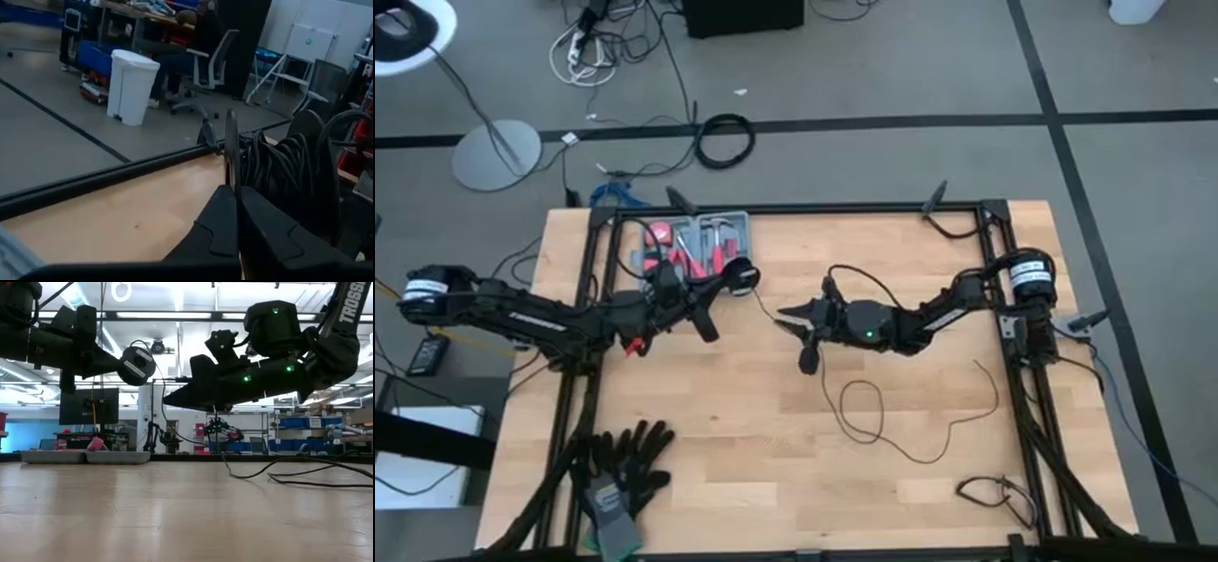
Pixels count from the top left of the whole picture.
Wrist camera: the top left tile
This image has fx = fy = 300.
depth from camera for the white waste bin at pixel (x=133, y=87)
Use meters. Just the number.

2.841

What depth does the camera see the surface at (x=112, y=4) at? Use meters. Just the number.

3.406

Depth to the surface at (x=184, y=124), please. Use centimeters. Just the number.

337.4

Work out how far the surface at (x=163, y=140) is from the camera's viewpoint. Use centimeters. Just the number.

281.9

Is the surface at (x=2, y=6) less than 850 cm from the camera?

yes

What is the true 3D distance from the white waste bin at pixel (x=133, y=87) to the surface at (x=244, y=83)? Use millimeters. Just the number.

2490

